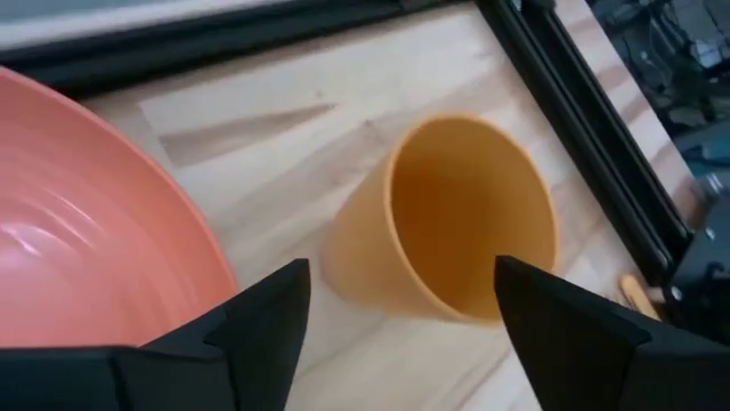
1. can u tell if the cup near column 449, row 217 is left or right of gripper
right
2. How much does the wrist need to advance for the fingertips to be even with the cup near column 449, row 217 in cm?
roughly 7.6 cm
